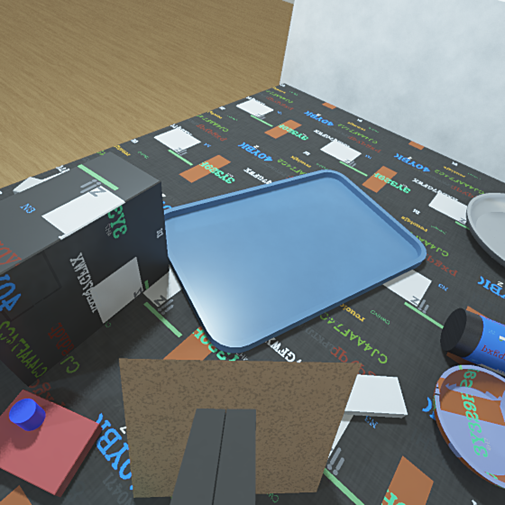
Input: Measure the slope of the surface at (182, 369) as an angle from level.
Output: 69°
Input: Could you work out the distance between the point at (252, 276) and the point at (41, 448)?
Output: 0.222 m
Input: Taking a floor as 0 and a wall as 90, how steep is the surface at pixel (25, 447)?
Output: 0°
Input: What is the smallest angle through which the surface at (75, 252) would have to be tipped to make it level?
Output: 90°
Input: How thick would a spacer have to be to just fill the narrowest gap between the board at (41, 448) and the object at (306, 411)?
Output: 0.030 m
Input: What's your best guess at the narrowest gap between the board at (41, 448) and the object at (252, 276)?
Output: 0.104 m
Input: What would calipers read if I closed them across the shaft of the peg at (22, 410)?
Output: 0.015 m
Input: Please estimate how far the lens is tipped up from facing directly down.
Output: 43°
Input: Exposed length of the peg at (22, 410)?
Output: 0.019 m
